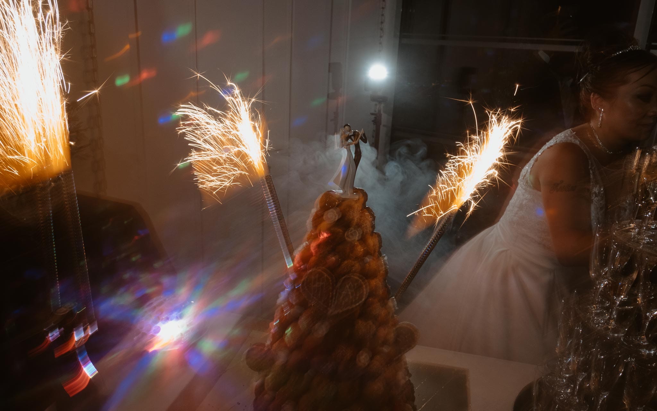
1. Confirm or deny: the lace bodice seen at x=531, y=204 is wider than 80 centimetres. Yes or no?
No
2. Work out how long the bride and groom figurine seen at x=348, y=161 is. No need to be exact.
About 13 centimetres
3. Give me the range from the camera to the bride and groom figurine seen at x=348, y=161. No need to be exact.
About 87 centimetres
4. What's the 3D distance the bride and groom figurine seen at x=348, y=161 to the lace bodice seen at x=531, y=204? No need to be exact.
About 85 centimetres
